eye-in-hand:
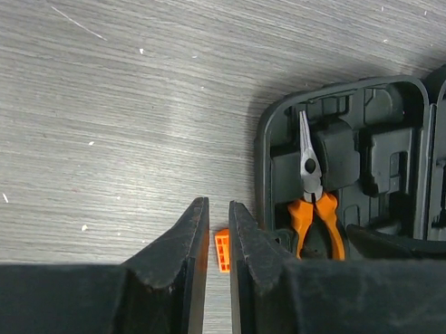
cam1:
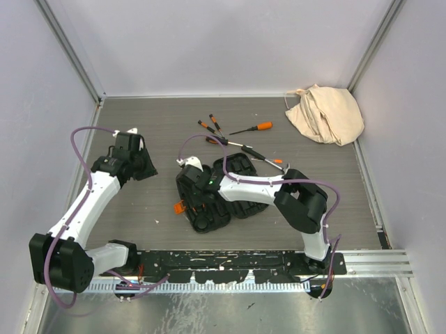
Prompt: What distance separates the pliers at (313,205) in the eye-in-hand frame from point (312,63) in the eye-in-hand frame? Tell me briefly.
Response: Best guess: 11.3 cm.

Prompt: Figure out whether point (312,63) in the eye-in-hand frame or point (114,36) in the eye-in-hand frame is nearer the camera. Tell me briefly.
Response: Point (114,36) in the eye-in-hand frame.

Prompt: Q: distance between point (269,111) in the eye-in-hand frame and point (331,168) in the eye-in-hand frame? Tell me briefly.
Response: My estimate is 7.0 cm.

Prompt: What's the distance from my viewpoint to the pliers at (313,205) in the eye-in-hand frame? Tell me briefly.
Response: Depth: 29.1 cm.

